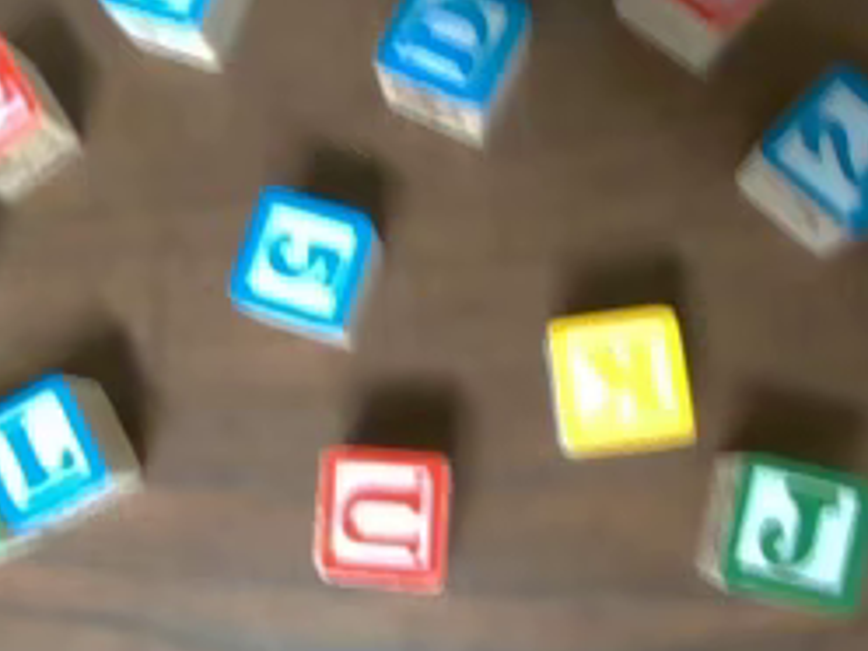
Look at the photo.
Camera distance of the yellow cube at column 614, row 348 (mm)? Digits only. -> 268
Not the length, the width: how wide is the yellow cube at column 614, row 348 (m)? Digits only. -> 0.030
